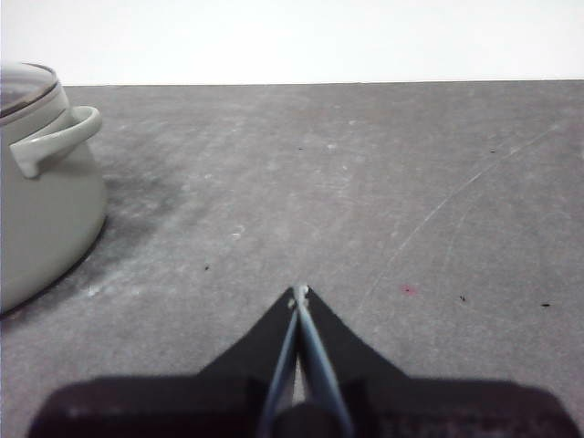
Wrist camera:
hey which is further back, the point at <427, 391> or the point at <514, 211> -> The point at <514, 211>
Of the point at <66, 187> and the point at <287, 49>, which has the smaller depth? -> The point at <66, 187>
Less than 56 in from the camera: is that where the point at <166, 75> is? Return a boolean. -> True
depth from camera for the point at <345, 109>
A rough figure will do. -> 24 in
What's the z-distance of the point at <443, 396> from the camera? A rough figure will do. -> 2 in
